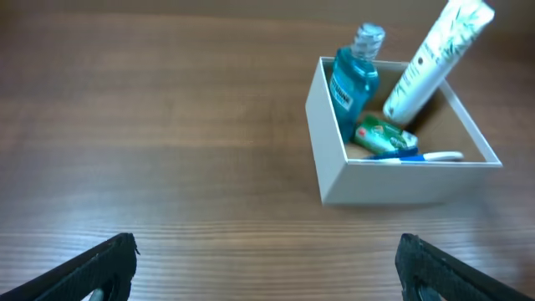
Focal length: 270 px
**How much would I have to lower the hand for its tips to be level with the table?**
23.1 centimeters

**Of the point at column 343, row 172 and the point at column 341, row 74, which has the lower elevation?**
The point at column 343, row 172

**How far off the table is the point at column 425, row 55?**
13.8 centimeters

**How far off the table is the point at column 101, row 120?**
0.0 centimeters

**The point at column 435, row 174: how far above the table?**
8.3 centimeters

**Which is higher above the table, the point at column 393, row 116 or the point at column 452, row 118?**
The point at column 452, row 118

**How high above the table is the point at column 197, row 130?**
0.0 centimeters

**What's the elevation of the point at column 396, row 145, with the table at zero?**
3.0 centimeters

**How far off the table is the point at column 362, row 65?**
13.7 centimeters

